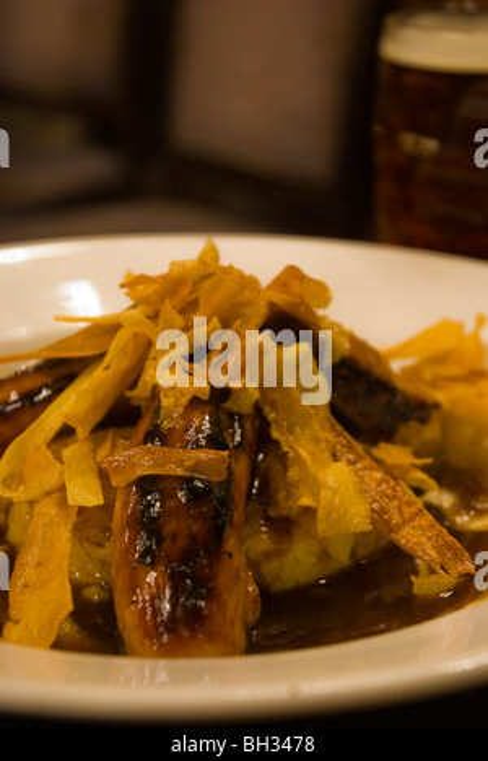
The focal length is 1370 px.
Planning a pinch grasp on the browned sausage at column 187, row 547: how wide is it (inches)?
That'd be about 1.2in.
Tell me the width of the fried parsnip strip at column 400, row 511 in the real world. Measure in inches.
It's about 0.5in across.
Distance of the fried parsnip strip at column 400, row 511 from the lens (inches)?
Its depth is about 14.2in.
